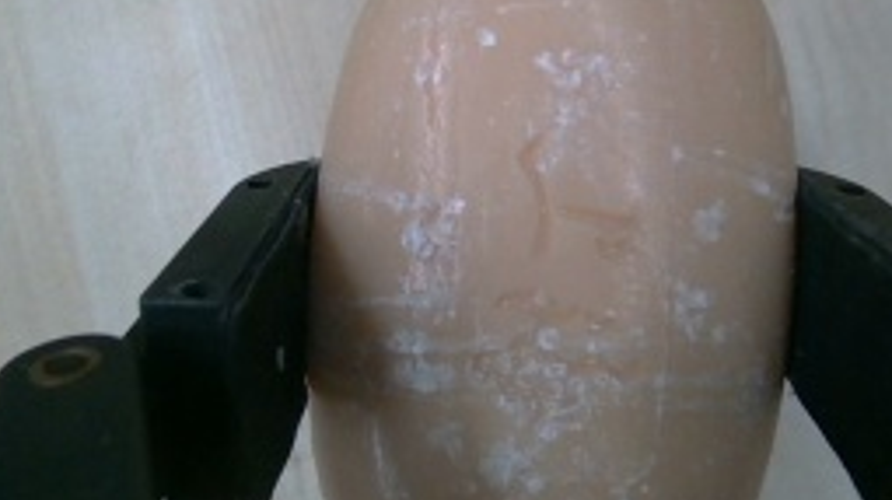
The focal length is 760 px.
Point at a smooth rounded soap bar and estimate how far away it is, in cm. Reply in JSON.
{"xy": [547, 302], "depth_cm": 7.3}
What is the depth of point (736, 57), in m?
0.082
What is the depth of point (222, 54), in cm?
15.9
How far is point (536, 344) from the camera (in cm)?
7.3
